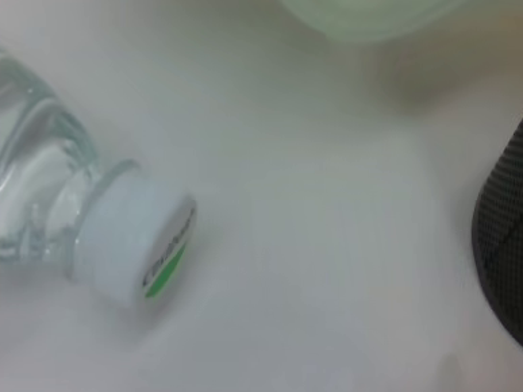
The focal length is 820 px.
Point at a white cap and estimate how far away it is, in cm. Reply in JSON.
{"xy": [138, 226], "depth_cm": 18.7}
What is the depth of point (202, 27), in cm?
26.6
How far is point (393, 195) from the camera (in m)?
0.24
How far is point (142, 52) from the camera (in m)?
0.26
